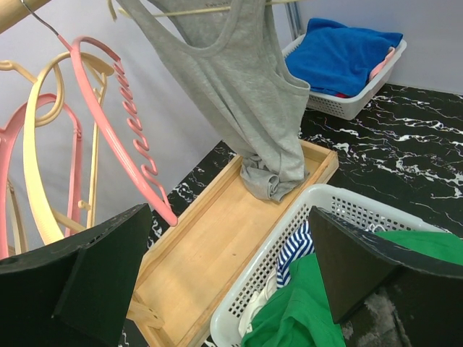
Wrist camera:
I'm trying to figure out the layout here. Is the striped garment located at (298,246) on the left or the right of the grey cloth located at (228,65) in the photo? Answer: Right.
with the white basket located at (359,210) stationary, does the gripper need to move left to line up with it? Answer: No.
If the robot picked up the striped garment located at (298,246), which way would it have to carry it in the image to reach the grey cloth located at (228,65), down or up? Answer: Up.
